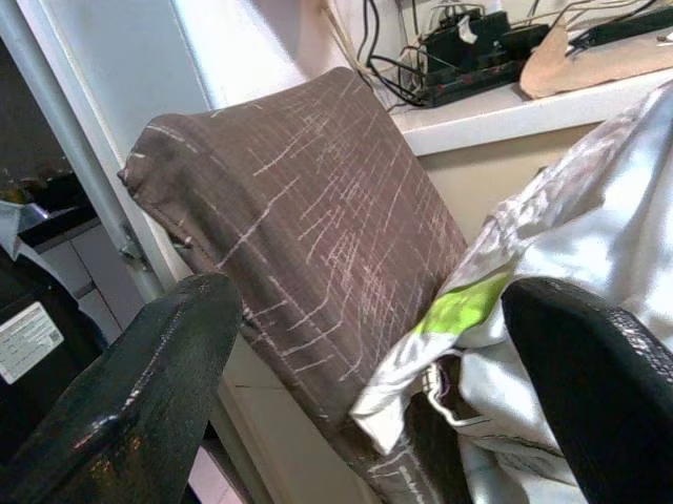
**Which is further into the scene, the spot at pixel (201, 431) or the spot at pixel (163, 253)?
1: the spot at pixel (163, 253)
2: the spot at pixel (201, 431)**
1

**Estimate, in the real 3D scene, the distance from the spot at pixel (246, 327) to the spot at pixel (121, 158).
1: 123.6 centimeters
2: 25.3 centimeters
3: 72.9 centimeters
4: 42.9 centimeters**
2

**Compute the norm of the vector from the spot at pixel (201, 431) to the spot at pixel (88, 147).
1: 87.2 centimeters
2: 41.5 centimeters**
2

